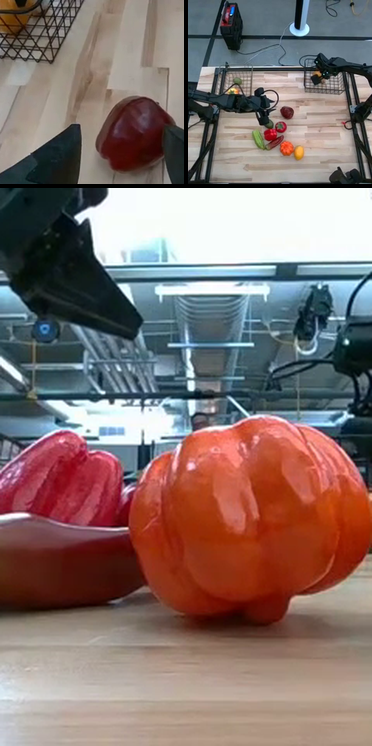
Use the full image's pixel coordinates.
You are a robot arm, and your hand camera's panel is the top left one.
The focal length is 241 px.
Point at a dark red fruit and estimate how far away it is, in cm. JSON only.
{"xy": [133, 133], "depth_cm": 23.3}
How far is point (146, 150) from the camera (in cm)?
23.4
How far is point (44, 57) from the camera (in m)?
0.415
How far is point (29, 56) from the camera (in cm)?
42.3
